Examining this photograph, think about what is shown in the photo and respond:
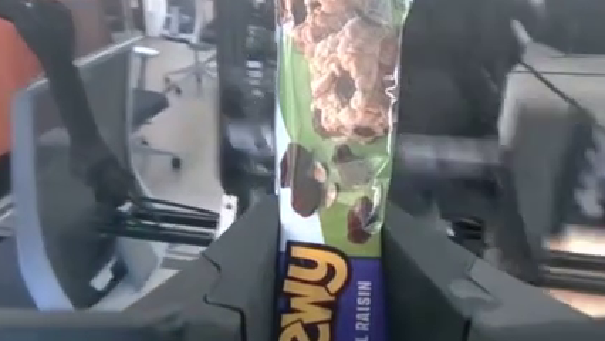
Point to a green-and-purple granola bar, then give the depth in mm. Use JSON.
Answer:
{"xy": [337, 64], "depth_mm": 86}

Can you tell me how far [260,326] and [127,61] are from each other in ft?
3.83

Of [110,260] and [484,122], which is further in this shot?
[110,260]

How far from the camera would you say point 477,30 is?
230 millimetres

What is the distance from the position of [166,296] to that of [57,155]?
96.8 centimetres

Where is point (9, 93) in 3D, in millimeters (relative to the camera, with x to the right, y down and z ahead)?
(-1553, -409, 2320)

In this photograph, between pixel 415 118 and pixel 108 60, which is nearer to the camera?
pixel 415 118

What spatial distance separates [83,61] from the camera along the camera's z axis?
0.91 meters

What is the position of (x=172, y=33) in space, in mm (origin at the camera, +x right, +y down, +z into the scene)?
(-1351, -1423, 4639)

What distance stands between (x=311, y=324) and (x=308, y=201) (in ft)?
0.07

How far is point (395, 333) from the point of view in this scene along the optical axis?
8.8 cm

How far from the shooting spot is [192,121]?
143.52 inches

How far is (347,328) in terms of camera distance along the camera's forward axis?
3.46 inches

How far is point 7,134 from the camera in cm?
236.4

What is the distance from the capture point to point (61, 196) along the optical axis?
959mm

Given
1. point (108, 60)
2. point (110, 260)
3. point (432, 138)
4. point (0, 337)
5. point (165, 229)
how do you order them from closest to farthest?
point (0, 337)
point (432, 138)
point (165, 229)
point (108, 60)
point (110, 260)

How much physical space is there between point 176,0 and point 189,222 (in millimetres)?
4179

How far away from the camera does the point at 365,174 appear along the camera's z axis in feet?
0.29
